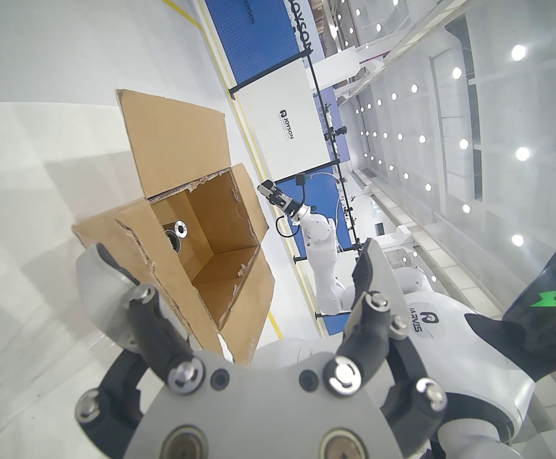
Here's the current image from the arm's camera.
In this image, the depth of pixel (129, 179) is roughly 0.42m.
In this image, the depth of pixel (84, 136) is roughly 0.35m.
In this image, the depth of pixel (419, 148) is roughly 5.59m.
In this image, the depth of pixel (213, 29) is roughly 2.52m.
In this image, the depth of pixel (460, 154) is roughly 4.43m.
